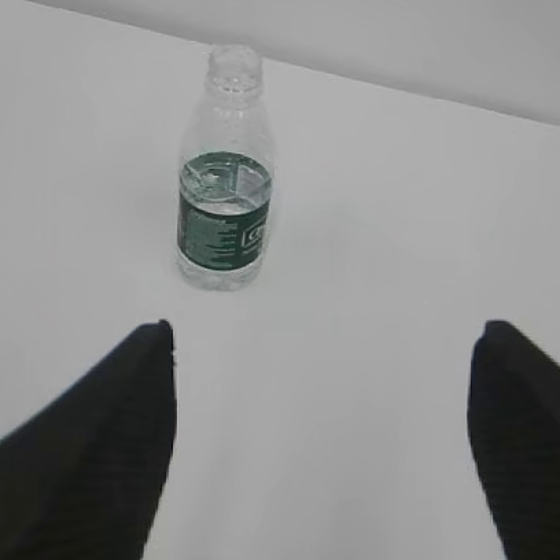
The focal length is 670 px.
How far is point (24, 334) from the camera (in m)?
0.42
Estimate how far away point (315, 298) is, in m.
0.48
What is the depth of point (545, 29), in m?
0.62
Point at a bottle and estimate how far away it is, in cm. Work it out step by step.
Pixel: (227, 165)
Endpoints: (180, 163), (272, 172)
Size in pixels = √((272 - 180)² + (172 - 163)²) = 92 px
Actual size ≈ 5.6 cm
Depth = focal length × actual size / size in pixels = 670 × 5.6 / 92 = 40.8 cm
